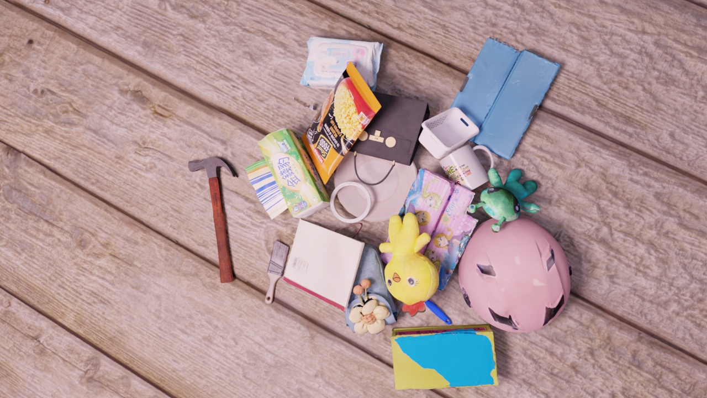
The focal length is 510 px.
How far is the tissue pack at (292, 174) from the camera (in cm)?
114.8
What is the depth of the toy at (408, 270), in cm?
105.4
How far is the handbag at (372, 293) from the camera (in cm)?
110.6
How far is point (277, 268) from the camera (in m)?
1.19
